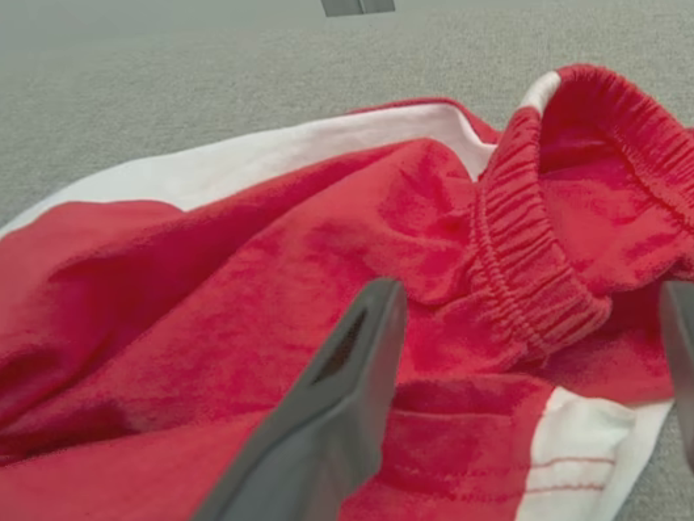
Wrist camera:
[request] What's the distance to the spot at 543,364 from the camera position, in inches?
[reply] 5.5 in
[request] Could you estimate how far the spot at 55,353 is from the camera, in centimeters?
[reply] 16.1 cm
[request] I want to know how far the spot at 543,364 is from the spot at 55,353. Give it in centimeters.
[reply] 10.8 cm
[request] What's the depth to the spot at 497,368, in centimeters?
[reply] 13.3 cm
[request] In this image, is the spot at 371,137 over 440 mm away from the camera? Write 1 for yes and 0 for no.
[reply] 0
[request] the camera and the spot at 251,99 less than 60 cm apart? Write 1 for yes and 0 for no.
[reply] 1
